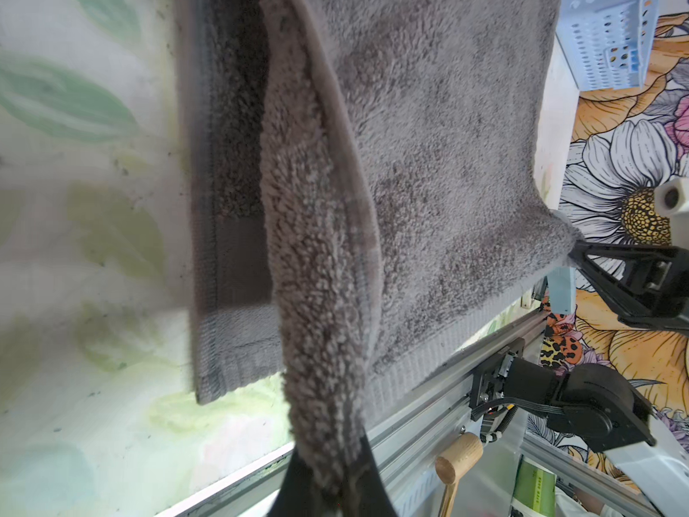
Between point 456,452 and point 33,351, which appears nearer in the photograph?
point 33,351

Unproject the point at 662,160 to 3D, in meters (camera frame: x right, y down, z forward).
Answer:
(0.589, -0.170, 0.561)

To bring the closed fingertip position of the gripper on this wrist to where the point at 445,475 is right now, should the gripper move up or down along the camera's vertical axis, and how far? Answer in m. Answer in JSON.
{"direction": "down", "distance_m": 0.169}

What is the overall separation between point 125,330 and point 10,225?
0.148 feet

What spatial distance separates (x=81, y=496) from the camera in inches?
4.13

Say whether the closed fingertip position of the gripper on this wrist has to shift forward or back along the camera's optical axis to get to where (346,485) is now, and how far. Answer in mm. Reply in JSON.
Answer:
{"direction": "back", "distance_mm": 32}

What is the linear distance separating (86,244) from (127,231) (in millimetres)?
12

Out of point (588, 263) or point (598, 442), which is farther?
point (598, 442)

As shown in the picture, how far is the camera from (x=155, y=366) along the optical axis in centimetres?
11.5

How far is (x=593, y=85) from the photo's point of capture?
0.52 meters

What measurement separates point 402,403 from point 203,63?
0.28m

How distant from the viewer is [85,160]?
0.09m

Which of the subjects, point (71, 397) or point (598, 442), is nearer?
point (71, 397)

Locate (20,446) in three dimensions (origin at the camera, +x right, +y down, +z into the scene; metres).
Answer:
(-0.104, 0.057, 0.091)

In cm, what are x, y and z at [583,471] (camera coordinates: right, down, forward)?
(49.6, 41.4, 64.2)

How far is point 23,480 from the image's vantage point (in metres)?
0.09

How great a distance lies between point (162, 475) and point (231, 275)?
3.35 inches

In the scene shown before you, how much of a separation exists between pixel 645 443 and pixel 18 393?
0.53 metres

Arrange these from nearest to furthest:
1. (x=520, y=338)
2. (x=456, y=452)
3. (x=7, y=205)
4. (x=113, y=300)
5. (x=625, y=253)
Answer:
1. (x=7, y=205)
2. (x=113, y=300)
3. (x=625, y=253)
4. (x=456, y=452)
5. (x=520, y=338)

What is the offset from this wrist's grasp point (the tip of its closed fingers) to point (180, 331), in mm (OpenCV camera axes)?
(-63, -19, 23)

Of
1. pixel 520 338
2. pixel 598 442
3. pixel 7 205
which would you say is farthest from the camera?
pixel 520 338

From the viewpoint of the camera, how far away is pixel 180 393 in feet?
0.41

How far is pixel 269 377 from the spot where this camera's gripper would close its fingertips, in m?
0.07

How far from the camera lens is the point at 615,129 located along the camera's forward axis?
0.60 metres

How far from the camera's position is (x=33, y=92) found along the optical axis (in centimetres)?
7.8

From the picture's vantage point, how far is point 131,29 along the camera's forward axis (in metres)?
0.09

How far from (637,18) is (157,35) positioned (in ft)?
1.66
